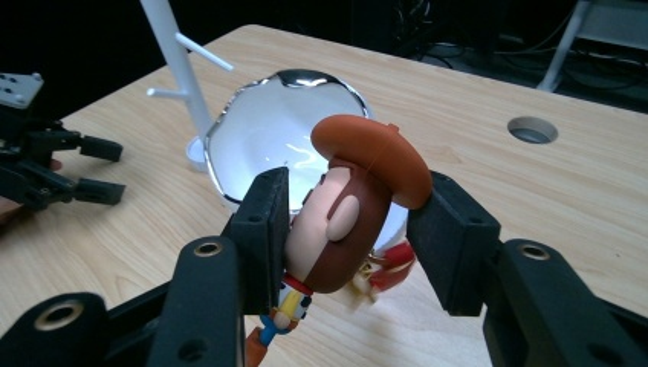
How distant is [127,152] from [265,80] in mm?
237

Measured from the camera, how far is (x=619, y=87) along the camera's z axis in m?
1.51

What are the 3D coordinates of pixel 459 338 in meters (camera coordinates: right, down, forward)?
(0.092, 0.104, 0.223)

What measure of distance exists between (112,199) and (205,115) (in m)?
0.13

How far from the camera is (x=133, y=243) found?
30.6cm

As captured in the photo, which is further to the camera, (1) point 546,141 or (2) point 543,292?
(1) point 546,141

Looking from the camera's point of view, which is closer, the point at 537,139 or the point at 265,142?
the point at 265,142

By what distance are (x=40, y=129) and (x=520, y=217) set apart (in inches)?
17.96

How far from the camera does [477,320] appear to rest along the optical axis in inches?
9.04

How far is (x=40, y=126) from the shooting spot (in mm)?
323

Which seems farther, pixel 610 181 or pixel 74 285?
pixel 610 181

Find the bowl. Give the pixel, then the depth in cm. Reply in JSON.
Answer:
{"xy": [283, 130], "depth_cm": 32.1}

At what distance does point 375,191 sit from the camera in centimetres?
9.0

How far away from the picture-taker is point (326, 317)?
24.1 centimetres

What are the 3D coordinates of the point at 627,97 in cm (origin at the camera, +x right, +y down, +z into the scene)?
(135.3, -38.8, 146.3)

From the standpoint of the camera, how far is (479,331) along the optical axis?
225 millimetres

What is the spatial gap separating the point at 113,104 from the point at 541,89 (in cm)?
164.6

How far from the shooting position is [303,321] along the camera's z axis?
0.790 feet
